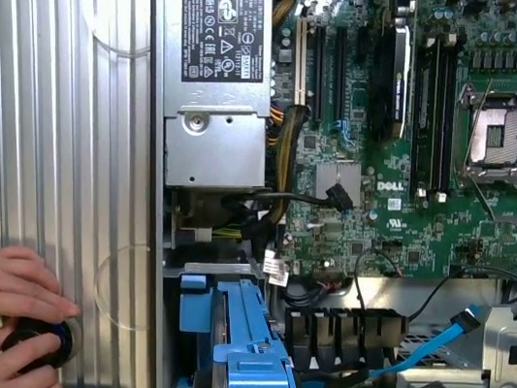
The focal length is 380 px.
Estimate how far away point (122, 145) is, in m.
0.412
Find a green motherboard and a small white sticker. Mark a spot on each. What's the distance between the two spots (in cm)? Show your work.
Green motherboard: at (436, 188), depth ≈ 37.1 cm
Small white sticker: at (394, 204), depth ≈ 38.6 cm
Gap across the image ≈ 3.8 cm
Depth gap = 38.6 − 37.1 = 1.5 cm
Distance = √(gap across the image² + depth gap²) = √(3.8² + 1.5²) = 4.1 cm
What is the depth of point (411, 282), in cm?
41.0
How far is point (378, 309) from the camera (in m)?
0.348
